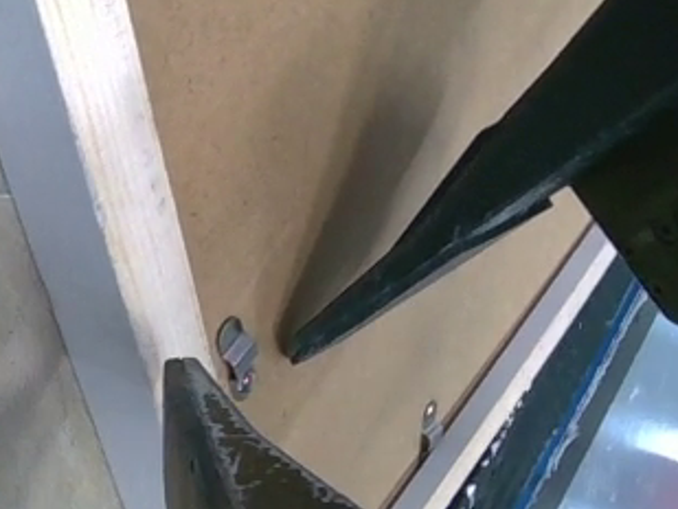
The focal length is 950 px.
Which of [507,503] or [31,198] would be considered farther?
[507,503]

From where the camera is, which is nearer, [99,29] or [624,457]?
[99,29]

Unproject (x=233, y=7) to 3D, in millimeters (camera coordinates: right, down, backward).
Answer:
(-20, -46, -175)

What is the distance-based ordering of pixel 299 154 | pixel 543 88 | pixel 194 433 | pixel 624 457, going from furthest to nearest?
pixel 624 457 > pixel 299 154 > pixel 543 88 > pixel 194 433

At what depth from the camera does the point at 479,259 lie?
328 millimetres

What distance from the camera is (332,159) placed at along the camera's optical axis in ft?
0.73

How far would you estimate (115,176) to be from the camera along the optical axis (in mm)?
142

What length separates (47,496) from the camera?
6.69 inches

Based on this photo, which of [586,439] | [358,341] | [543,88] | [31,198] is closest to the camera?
[31,198]

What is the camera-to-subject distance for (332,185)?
8.85 inches

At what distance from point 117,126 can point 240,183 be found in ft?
0.18

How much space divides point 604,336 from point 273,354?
0.948ft

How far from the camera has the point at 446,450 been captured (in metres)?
0.34

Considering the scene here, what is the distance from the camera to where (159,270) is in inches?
6.27

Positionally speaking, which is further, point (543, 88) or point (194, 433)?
point (543, 88)

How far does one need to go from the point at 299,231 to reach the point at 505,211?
4.9cm

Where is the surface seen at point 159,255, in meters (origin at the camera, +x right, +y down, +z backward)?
(-0.031, 0.000, -0.158)

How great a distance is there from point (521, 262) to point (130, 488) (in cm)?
21.0

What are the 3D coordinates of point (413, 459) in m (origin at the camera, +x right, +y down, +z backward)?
(0.023, 0.067, -0.324)

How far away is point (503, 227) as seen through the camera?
20.0 centimetres

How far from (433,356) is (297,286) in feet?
0.33

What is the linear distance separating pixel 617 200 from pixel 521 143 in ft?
0.15

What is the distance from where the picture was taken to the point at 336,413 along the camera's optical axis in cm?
26.2
